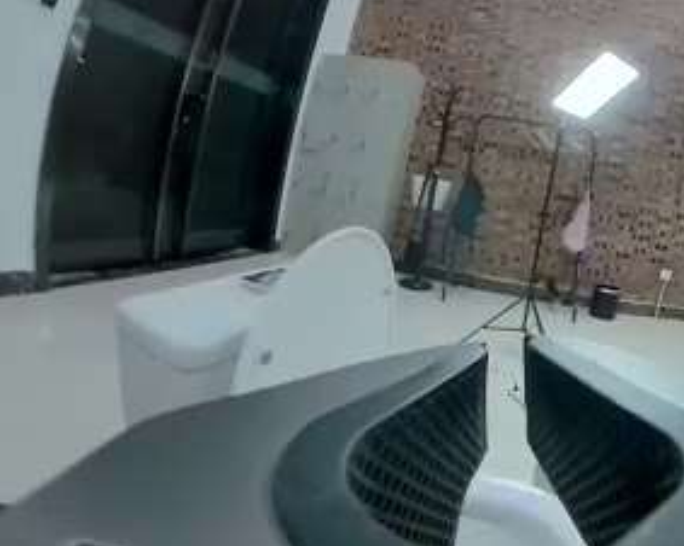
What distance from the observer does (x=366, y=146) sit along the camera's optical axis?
2984mm

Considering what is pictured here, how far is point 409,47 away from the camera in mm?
3032

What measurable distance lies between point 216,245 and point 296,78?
1.520 meters

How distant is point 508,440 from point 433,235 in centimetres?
218.2

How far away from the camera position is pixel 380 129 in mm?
2903

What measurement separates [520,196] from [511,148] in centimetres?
44.1

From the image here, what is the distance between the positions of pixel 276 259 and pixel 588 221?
2672 mm

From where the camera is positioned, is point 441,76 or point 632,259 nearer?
point 632,259

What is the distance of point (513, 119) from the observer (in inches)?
105.91

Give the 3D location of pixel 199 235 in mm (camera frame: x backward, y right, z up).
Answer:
(-2961, -1084, 245)

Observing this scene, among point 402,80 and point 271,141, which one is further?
point 271,141

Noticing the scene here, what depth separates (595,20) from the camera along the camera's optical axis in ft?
6.943

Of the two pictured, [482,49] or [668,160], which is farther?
[482,49]

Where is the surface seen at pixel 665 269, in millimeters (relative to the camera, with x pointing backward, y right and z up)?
(-2302, 2629, -147)

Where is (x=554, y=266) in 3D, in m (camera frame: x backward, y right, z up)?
(-2.775, 1.750, -0.027)

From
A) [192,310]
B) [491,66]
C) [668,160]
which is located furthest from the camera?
[491,66]

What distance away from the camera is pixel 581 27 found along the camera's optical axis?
2202 millimetres

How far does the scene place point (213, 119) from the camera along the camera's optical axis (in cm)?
268.8

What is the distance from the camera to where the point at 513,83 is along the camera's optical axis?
262.2 centimetres

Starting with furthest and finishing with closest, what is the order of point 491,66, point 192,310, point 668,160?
point 491,66 > point 668,160 > point 192,310

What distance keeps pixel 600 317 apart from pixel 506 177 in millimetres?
1445

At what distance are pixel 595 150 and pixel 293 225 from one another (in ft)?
9.006

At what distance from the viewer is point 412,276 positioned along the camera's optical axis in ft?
10.802
